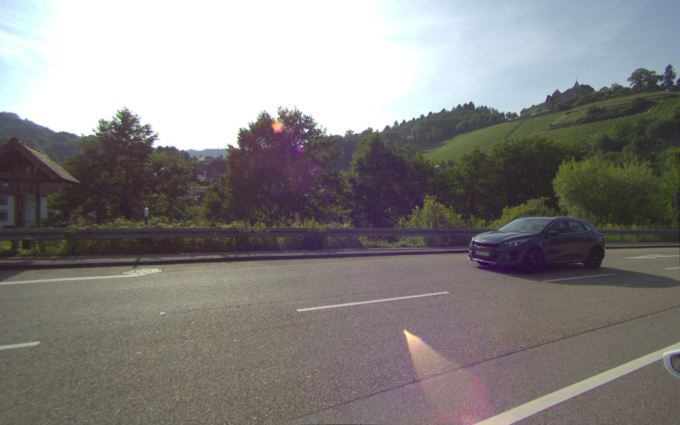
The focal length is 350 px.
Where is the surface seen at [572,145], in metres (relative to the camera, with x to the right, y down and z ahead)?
(47.43, -13.92, 72.08)

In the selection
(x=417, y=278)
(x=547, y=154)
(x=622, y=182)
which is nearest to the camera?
(x=417, y=278)

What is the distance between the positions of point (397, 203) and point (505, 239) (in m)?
28.2

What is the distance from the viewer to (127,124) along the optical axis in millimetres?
23202

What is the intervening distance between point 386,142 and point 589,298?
41.8 m

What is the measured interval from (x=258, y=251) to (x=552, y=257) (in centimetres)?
844

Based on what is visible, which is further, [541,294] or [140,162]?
[140,162]

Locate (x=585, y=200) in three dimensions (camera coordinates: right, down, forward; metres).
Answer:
(18.02, -0.99, 25.81)

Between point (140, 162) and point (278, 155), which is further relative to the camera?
point (278, 155)

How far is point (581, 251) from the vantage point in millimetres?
9940

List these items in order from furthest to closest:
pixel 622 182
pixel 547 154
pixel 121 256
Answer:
pixel 547 154 > pixel 622 182 > pixel 121 256

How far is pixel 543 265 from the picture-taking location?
390 inches

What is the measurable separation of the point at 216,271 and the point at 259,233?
3.95m

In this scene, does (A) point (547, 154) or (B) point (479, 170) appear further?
(A) point (547, 154)

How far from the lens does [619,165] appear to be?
86.9ft

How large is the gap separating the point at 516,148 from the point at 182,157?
53.6m

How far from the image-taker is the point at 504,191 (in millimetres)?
57706

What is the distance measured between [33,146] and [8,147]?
4.15 feet

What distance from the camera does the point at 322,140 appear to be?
1342 inches

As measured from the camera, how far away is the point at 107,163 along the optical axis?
2269 cm

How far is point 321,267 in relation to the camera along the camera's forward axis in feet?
29.0

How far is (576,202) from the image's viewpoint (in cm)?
2623

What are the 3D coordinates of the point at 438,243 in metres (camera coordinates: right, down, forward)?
(4.03, 1.17, 14.71)
